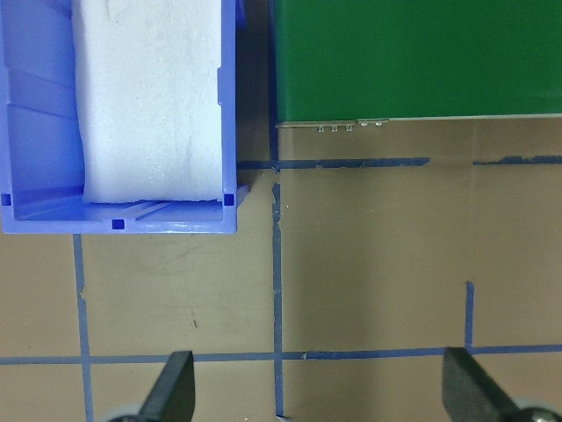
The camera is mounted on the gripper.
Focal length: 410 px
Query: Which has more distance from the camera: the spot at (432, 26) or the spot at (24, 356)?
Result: The spot at (24, 356)
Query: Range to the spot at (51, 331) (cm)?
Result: 50.7 cm
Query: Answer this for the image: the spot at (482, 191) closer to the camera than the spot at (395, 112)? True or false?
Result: False
